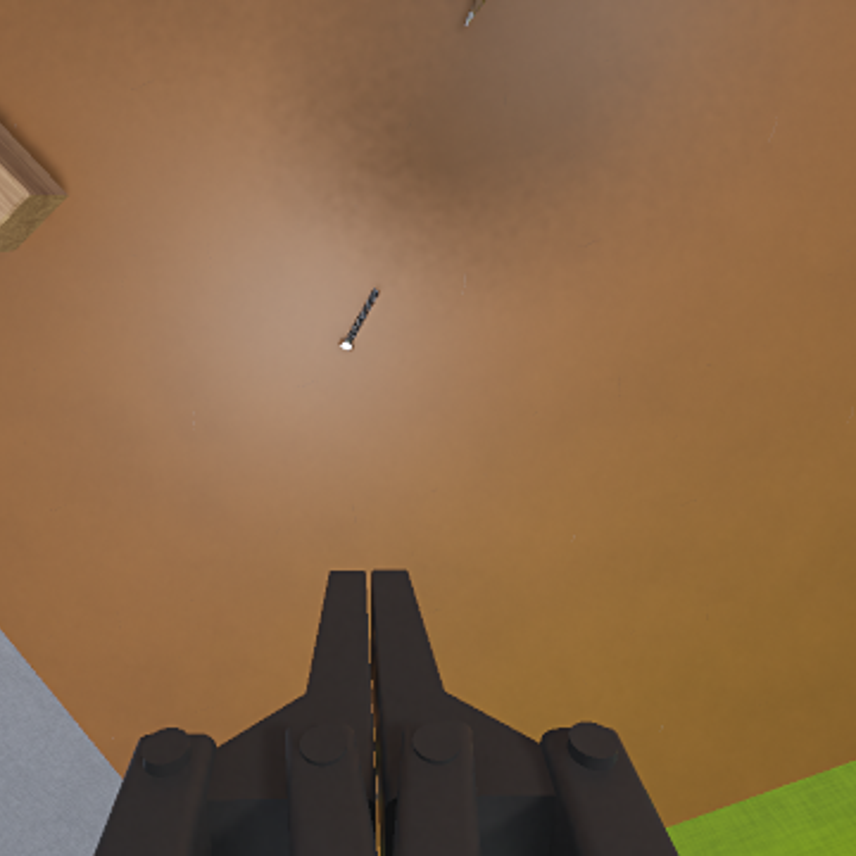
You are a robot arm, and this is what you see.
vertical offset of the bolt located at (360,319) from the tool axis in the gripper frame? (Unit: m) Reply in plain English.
The up/down offset of the bolt located at (360,319) from the tool axis, in the gripper frame, is 0.002 m up.
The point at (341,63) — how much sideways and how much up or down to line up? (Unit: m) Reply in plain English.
To point right at the point at (341,63), I need to shift 0.006 m left and 0.128 m up.
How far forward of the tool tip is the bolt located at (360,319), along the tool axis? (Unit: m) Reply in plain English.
Looking down the gripper's axis, the fingertips are behind the bolt located at (360,319) by 0.271 m.
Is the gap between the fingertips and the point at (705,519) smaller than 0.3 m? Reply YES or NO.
NO.
